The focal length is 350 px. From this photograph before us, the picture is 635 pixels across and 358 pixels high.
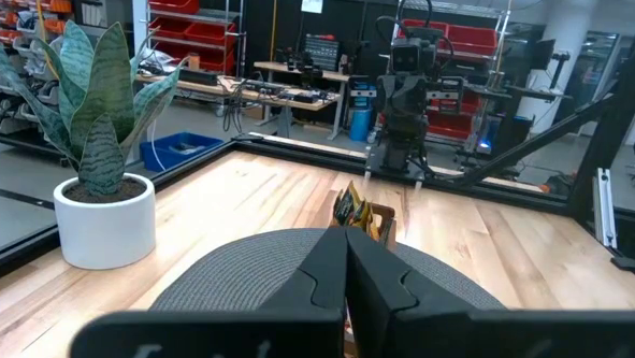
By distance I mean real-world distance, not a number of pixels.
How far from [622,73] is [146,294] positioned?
79.4 cm

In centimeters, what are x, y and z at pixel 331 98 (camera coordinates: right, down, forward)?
(9.0, -52.6, 228.6)

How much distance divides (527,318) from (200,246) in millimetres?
425

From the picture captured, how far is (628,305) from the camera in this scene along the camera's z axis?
0.429 m

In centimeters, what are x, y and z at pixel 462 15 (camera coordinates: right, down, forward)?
(176.2, -198.7, 425.0)

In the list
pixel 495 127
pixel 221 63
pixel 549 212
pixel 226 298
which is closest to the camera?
pixel 226 298

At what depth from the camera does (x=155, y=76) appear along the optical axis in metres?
2.237

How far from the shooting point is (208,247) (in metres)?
0.421

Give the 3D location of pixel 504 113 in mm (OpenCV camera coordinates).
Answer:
(2023, -710, 3780)

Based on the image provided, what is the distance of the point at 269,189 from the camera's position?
0.615m

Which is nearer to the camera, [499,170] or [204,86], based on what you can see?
[499,170]

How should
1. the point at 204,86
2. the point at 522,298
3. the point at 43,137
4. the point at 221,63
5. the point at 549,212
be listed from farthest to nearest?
1. the point at 221,63
2. the point at 43,137
3. the point at 204,86
4. the point at 549,212
5. the point at 522,298

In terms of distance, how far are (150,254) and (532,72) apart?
4.299m

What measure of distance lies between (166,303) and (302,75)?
162.25 inches

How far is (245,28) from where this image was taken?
478.5cm

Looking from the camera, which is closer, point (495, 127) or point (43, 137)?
point (43, 137)

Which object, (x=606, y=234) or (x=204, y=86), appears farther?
(x=204, y=86)

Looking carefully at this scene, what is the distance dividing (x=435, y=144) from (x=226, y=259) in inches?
166.98

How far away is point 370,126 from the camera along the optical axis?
4561 mm

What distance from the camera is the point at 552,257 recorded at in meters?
0.521

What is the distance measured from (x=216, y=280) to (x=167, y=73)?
7.711 ft

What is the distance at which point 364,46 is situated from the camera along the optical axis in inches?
175.71

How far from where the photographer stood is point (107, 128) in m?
0.317
